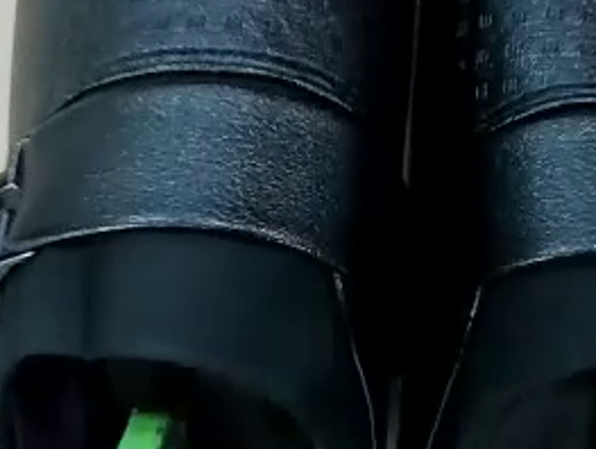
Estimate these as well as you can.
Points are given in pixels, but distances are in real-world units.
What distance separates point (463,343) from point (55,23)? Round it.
8 cm
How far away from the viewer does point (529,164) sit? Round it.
12 cm
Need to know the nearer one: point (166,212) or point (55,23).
point (166,212)
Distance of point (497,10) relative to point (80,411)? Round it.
9 cm
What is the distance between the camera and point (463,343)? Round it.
11 cm
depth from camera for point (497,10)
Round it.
13 cm
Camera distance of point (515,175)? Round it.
12 cm
